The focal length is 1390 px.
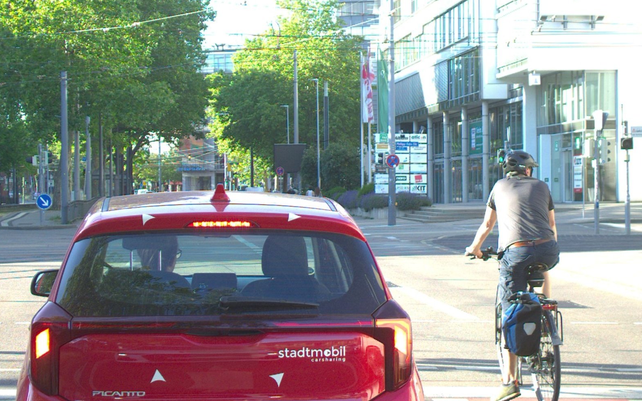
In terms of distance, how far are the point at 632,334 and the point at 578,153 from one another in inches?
2250

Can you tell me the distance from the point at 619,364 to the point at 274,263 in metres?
7.54

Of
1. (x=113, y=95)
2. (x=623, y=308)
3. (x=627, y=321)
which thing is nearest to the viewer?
(x=627, y=321)

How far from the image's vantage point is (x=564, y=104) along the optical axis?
2961 inches

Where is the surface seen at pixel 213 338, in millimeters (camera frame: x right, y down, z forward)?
(-394, 502, 5106)

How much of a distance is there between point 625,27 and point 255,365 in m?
64.1

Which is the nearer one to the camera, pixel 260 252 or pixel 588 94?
pixel 260 252

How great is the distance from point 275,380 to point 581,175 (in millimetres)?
66403

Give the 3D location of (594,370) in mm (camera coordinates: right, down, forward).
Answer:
(2328, 1437, 11894)

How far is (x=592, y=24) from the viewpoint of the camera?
66869 mm

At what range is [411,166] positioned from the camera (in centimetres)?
6003

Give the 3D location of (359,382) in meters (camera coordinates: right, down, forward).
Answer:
(0.14, 0.66, 5.13)

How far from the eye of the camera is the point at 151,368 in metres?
5.09

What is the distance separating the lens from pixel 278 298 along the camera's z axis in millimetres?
5214

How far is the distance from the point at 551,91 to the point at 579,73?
2.20 m

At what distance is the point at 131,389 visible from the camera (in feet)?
16.6

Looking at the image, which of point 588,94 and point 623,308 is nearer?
point 623,308

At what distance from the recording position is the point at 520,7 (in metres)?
73.3

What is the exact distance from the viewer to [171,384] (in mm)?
5063

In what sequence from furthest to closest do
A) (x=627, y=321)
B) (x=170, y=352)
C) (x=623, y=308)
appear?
(x=623, y=308), (x=627, y=321), (x=170, y=352)

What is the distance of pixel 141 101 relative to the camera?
64.7 metres

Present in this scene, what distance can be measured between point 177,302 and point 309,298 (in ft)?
1.64

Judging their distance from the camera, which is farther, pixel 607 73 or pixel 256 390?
pixel 607 73
